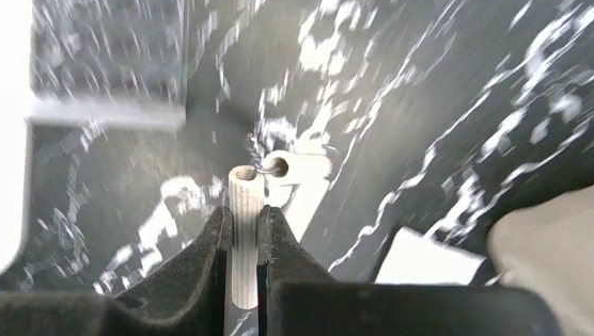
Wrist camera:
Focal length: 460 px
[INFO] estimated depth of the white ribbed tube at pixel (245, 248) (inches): 5
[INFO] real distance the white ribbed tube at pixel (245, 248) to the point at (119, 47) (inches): 6
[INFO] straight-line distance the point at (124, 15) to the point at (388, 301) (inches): 10
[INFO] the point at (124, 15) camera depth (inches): 9
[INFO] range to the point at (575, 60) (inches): 11
